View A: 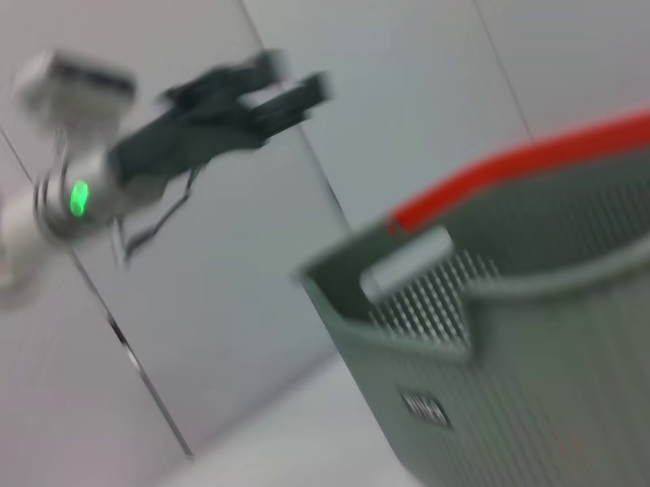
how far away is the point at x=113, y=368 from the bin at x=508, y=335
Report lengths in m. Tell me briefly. Approximately 0.674 m.
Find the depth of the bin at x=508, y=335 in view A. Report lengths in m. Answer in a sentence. It's 0.289 m away.
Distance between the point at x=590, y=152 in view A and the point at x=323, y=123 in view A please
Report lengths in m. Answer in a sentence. I get 0.435 m.
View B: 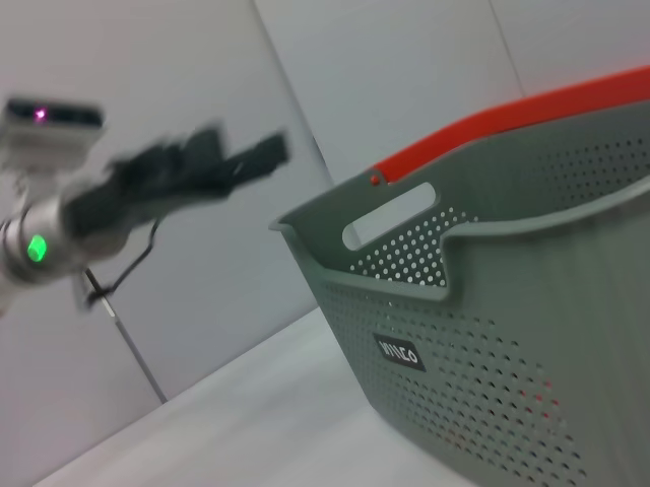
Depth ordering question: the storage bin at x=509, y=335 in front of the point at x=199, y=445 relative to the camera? yes
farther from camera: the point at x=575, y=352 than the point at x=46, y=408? no
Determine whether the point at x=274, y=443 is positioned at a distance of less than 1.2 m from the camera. yes
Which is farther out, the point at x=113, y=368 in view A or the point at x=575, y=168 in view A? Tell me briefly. Looks like the point at x=113, y=368 in view A.
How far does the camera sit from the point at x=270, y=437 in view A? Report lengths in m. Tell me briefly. 0.789 m or so.
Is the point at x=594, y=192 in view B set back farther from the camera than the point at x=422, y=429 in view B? yes
